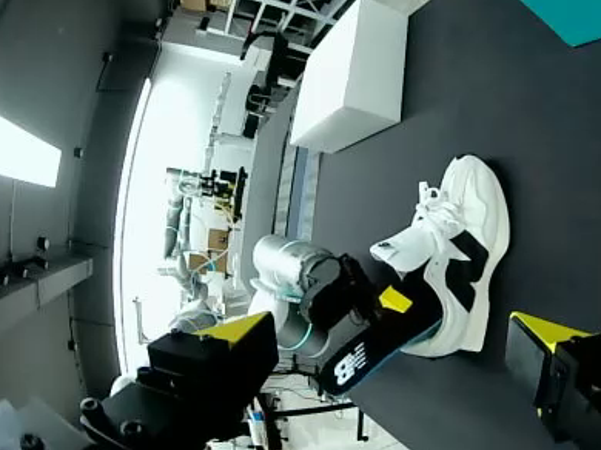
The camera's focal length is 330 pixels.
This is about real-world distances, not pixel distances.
The direct distance between pixel [244, 105] and pixel [139, 94] works out to 173.7 centimeters.
Pixel [358, 80] lies at roughly 61.0 centimeters from the camera.
Pixel [290, 43] is at a depth of 351.3 centimeters.
The distance from the camera to pixel [244, 105] comes out to 429.1 centimeters.
From the viewpoint of this photo, pixel [555, 228] is 29.5 centimeters away.
From pixel [358, 80] to pixel [572, 228] it is 49.6 centimeters.
